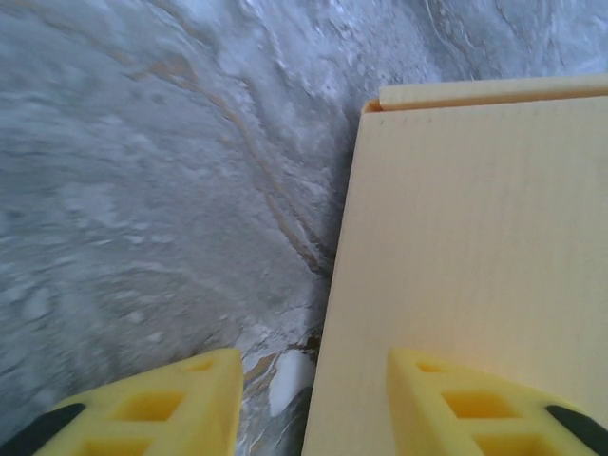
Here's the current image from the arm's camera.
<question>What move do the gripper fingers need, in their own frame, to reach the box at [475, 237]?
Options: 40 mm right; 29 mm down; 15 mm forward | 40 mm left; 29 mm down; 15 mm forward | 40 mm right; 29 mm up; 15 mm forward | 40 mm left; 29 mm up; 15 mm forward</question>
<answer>40 mm right; 29 mm up; 15 mm forward</answer>
